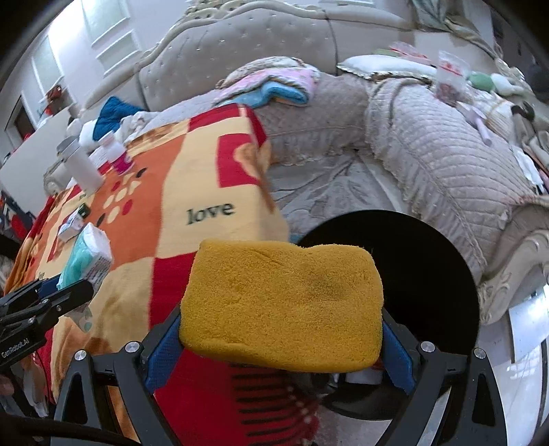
Operator: Which is the far one, the spongy yellow rectangular block at [283, 303] or the spot at [368, 183]?
a: the spongy yellow rectangular block at [283, 303] b: the spot at [368, 183]
Robot: b: the spot at [368, 183]
Operator: Tell me how far into the scene the spot at [150, 138] sits, measured from the camera.
a: 0.89 meters b: 0.47 meters c: 0.24 meters d: 0.13 meters
Robot: b: 0.47 meters
Operator: Camera distance of the spot at [227, 294]?
a: 0.04 meters b: 0.03 meters c: 0.06 meters d: 0.10 meters
Robot: d: 0.10 meters
Operator: What's the distance from my viewpoint to the spot at [191, 140]?
a: 0.17 meters b: 0.08 meters c: 0.36 meters d: 0.04 meters
Robot: c: 0.36 meters
Operator: How far does the dark round bin at [429, 267] lie from the point of view of this shot?
a: 0.11 meters b: 0.19 meters
Robot: b: 0.19 meters
Operator: distance from camera to the spot at [404, 241]?
a: 0.15 meters b: 0.41 meters c: 0.29 meters d: 0.21 meters
Robot: d: 0.21 meters
Operator: Find the depth of the spot at [357, 354].
a: 0.13 meters b: 0.20 meters c: 0.08 meters d: 0.32 meters
Robot: c: 0.08 meters
Operator: Estimate the camera's range to the spot at [277, 315].
a: 0.04 meters b: 0.09 meters c: 0.02 meters
Robot: b: 0.09 meters
